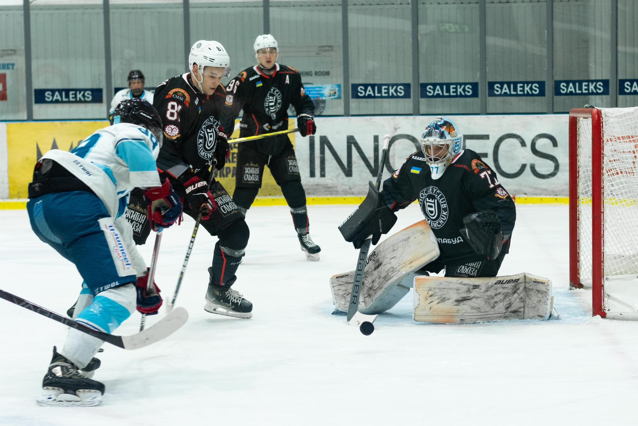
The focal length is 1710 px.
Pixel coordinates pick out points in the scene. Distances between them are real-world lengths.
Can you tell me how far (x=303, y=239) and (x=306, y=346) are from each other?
4395 millimetres

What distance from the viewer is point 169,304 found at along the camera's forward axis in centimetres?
815

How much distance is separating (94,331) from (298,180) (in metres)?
6.46

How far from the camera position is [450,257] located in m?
7.97

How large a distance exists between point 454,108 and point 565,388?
13.4 meters

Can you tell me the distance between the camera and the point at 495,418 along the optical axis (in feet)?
17.0

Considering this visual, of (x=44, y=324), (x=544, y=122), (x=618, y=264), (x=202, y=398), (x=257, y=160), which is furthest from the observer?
(x=544, y=122)

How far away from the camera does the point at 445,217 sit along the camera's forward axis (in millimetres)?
7766

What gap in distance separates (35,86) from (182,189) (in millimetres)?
11641

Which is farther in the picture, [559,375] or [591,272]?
[591,272]

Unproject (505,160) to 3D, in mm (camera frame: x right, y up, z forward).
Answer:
(1852, 519, 17047)

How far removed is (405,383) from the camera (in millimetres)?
5941

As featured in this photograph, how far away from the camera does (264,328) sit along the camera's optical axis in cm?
771

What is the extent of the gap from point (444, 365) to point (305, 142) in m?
11.2

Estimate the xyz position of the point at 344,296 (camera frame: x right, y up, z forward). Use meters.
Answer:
(0.12, -0.40, 8.18)

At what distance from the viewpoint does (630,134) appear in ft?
30.4

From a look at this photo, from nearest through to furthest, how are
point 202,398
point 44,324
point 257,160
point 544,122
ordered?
1. point 202,398
2. point 44,324
3. point 257,160
4. point 544,122

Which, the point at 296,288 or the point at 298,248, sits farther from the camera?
the point at 298,248

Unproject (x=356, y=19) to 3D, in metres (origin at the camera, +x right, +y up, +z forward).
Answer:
(0.42, 2.15, 19.05)

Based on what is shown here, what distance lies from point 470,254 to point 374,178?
386 inches

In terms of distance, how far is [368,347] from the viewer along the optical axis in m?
6.94

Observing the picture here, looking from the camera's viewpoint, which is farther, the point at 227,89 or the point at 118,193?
the point at 227,89

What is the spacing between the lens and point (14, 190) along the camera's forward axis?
1737cm
